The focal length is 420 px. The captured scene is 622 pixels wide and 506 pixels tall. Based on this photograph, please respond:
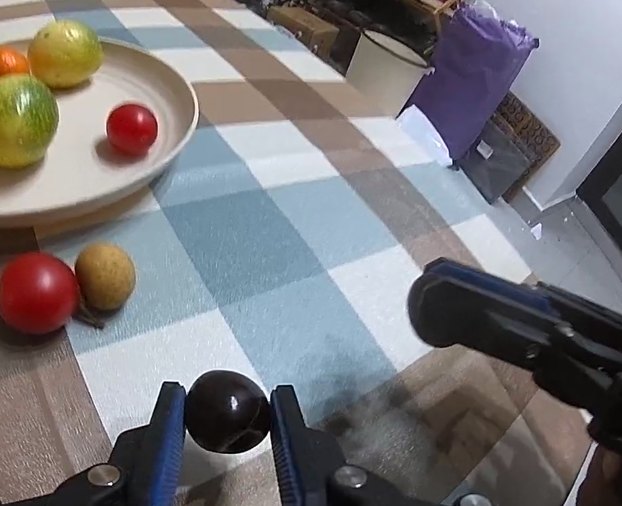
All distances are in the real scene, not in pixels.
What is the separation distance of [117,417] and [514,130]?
1548mm

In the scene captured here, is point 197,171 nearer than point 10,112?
No

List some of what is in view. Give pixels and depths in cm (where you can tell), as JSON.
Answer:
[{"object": "purple bag", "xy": [475, 66], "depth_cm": 117.5}, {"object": "dark plum", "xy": [227, 420], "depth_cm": 10.8}, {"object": "tan round fruit", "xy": [104, 276], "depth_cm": 14.3}, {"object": "cream plate", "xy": [165, 149]}, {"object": "red tomato", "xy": [131, 128], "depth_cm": 20.0}]

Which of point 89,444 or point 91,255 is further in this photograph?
point 91,255

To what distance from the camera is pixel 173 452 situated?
3.55 inches

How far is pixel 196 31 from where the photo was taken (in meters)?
0.383

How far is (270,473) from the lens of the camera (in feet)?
0.466

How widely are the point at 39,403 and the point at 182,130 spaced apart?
16.8cm

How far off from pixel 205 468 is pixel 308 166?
0.204 m

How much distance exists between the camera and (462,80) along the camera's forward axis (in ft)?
4.033

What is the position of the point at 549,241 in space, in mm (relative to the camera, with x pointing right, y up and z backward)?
(970, 65, -1483)

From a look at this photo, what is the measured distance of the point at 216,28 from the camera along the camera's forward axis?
1.327 feet

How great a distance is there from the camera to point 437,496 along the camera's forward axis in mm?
163

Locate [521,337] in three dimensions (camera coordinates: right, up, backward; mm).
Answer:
(67, -24, -118)

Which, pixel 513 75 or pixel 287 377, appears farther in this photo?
pixel 513 75

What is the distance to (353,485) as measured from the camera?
0.077 meters

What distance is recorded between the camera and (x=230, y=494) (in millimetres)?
131

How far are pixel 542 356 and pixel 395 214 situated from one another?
0.584ft
